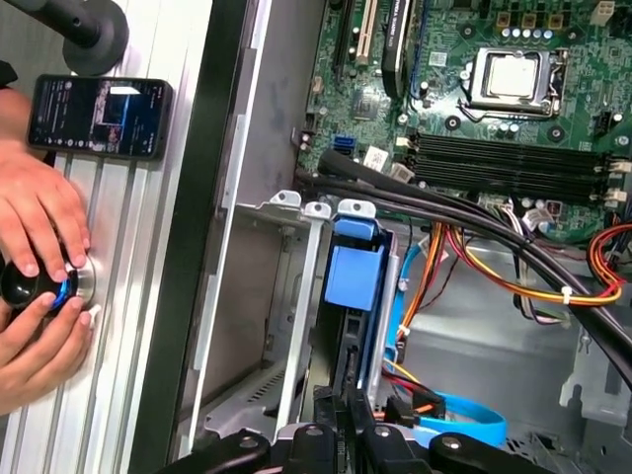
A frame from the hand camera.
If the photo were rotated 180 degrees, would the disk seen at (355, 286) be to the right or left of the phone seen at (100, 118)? left
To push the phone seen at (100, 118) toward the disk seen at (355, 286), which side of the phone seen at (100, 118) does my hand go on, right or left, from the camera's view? left
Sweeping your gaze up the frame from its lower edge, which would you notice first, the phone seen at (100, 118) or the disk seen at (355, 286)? the disk
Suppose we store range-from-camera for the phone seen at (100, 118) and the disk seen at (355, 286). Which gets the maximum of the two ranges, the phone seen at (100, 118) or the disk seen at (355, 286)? the phone
